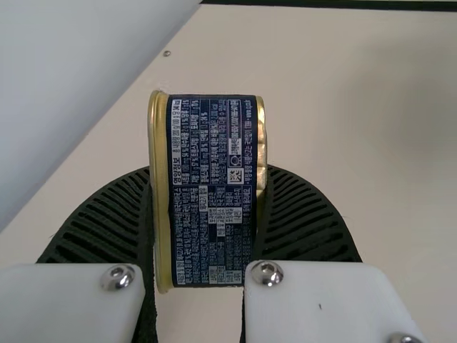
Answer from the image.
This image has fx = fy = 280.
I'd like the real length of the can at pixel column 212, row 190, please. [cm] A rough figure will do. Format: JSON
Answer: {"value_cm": 8}
